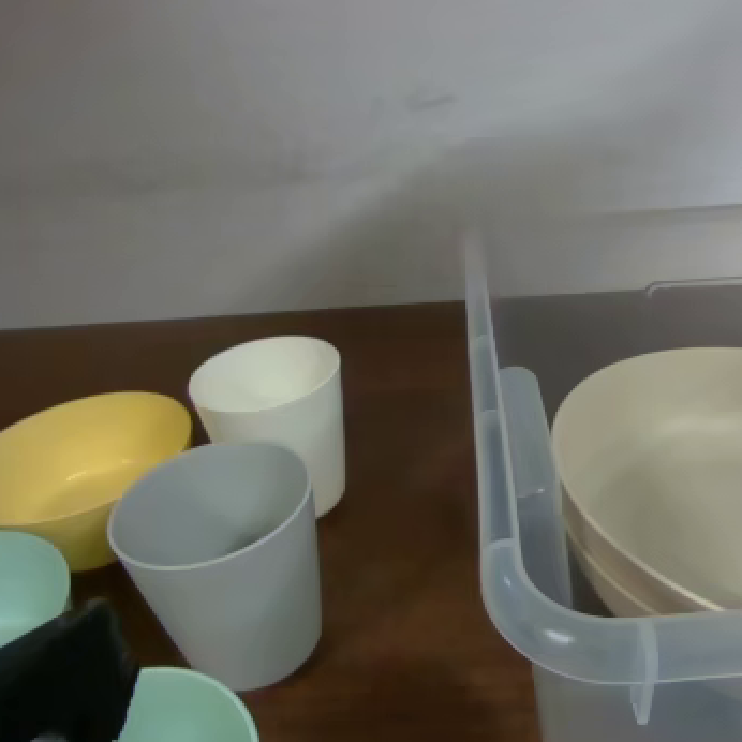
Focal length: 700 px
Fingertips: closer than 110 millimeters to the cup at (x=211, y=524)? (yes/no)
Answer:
No.
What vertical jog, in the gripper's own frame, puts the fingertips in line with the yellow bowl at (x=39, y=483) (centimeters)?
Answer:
Go 15.2 centimeters down.
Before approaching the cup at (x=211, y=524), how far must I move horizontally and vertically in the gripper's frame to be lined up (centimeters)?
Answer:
Move the gripper 11.0 centimeters to the left and 11.2 centimeters down.
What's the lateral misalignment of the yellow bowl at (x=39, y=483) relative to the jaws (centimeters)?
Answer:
Best guess: 24.7 centimeters to the left.
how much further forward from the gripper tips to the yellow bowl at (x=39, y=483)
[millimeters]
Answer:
Roughly 261 millimeters ahead of the tips.
